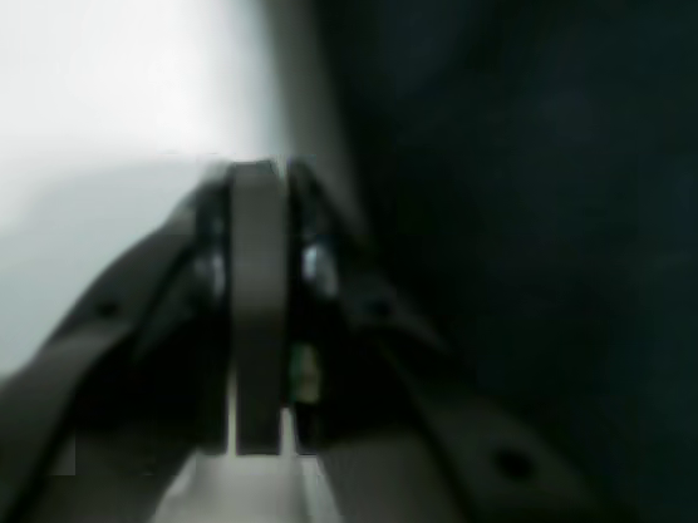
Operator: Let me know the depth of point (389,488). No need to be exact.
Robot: Maybe 3 inches.
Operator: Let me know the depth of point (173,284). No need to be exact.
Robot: Maybe 3 inches.
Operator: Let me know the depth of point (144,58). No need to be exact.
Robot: Maybe 4 inches.
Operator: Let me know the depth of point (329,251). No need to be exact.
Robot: Maybe 4 inches.
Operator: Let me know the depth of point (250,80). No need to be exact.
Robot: Maybe 5 inches.
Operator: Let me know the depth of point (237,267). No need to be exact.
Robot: Maybe 4 inches.
